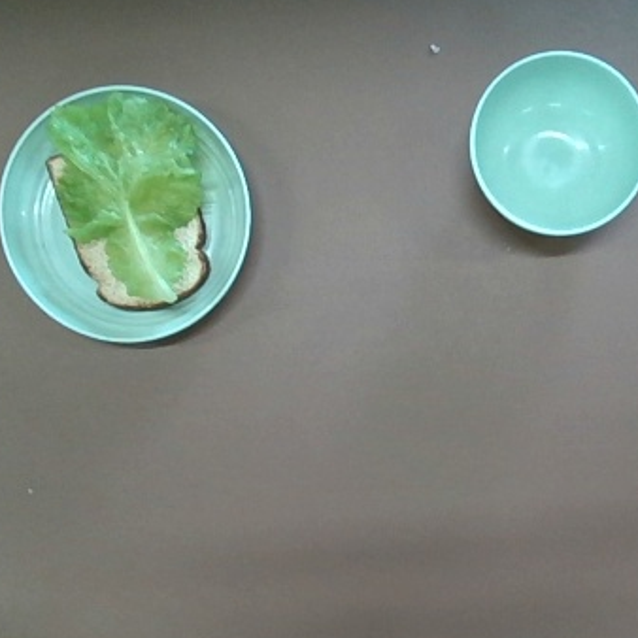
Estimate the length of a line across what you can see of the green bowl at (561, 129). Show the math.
True size ≈ 13.6 cm
Opposite edges: (560, 51), (560, 235)
Apparent size = 235 − 51 = 184 px
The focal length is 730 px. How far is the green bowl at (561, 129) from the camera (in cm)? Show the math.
Depth = focal length × true size ÷ apparent size = 730 × 13.6 ÷ 184 = 54.0 cm
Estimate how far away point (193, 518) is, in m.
0.615
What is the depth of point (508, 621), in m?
0.619
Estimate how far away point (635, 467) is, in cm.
60.9
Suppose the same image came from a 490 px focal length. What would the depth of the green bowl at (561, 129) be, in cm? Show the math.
Depth = focal length × true size ÷ apparent size = 490 × 13.6 ÷ 184 = 36.2 cm
